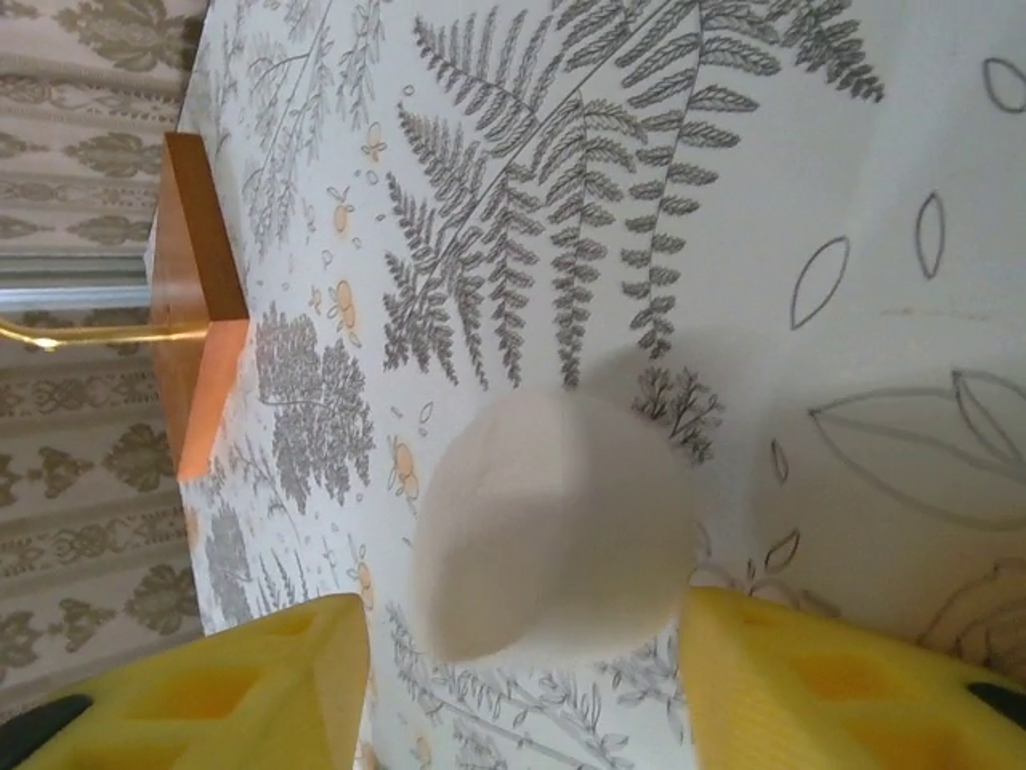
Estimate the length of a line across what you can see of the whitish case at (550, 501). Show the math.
Actual span ≈ 4.4 cm
Endpoints: (545, 390), (558, 656)
Span in pixels = √((558 − 545)² + (656 − 390)²) = 266 px
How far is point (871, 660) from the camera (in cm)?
7.0
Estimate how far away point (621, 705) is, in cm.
11.9
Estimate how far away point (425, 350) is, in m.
0.164
